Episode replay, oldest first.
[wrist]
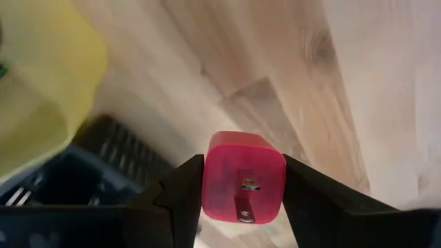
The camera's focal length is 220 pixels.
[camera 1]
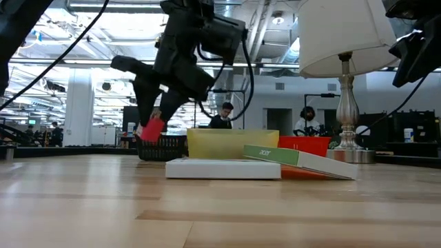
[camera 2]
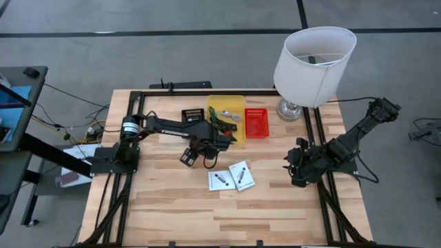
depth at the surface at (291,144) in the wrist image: 0.19 metres
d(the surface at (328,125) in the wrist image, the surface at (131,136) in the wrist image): 0.15 metres
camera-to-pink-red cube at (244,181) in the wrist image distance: 0.09 metres
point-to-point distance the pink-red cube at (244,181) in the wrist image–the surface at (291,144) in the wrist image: 0.11 metres
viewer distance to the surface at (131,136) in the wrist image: 0.16 metres
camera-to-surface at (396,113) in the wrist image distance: 0.17 metres
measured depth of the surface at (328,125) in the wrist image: 0.18 metres
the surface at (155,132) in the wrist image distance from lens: 0.18 metres
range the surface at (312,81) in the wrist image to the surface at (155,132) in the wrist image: 0.12 metres
